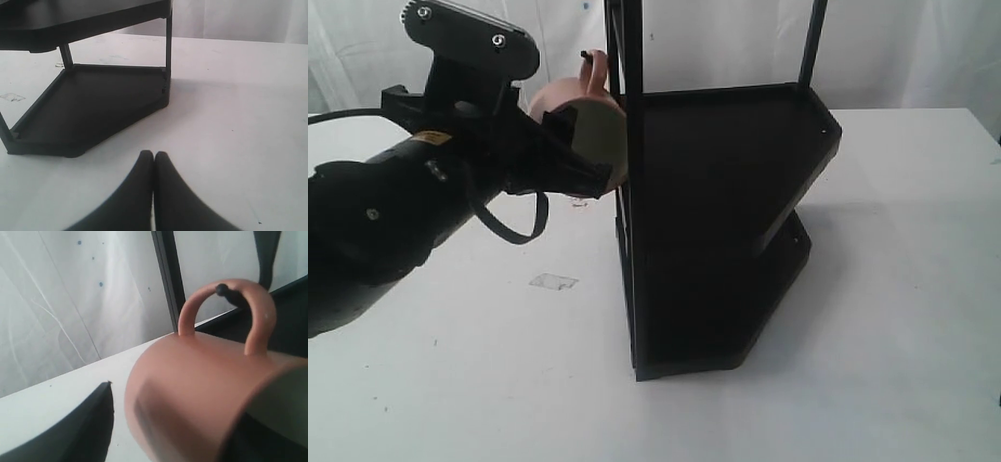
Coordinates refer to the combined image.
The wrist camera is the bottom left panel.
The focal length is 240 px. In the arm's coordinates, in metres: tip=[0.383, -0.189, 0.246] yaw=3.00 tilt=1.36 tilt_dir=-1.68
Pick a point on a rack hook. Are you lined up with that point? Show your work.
Rack hook: pixel (222, 289)
Where the gripper would land, going straight down: (156, 399)
Gap right in the image: about 0.036 m
Gap up in the image: about 0.013 m
Image right, in the arm's axes = (cos(yaw), sin(yaw)) = (cos(3.00), sin(3.00)) = (-0.990, 0.141)
Image up, in the arm's axes = (-sin(yaw), cos(yaw)) = (-0.141, -0.990)
Move = gap right * image right + gap up * image up = 0.036 * (-0.990, 0.141) + 0.013 * (-0.141, -0.990) = (-0.037, -0.008) m
New position = tip + move = (0.383, -0.189) + (-0.037, -0.008) = (0.346, -0.197) m
Length of the move = sqrt((-0.037)^2 + (-0.008)^2) = 0.038 m
Lined up (within 0.02 m)? 0.038 >= 0.02, so no
